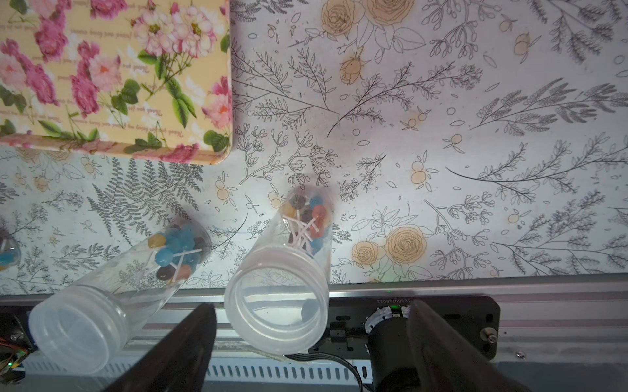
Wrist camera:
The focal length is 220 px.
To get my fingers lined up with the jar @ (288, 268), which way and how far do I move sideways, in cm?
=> left: 1.3 cm
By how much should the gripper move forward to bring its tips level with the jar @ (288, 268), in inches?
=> 1.1 in
